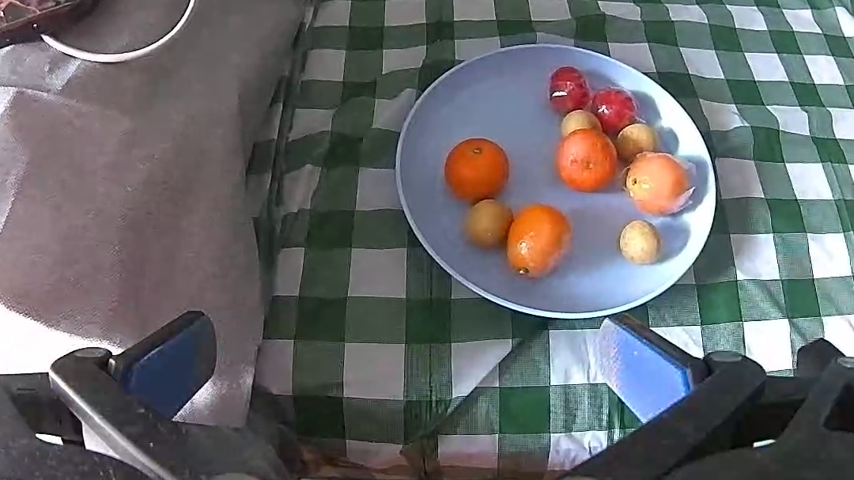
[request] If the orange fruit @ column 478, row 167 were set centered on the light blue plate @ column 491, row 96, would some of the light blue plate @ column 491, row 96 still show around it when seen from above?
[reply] yes
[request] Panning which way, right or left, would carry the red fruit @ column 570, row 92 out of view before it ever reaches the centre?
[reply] left
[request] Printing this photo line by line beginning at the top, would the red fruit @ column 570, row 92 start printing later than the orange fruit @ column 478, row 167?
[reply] no
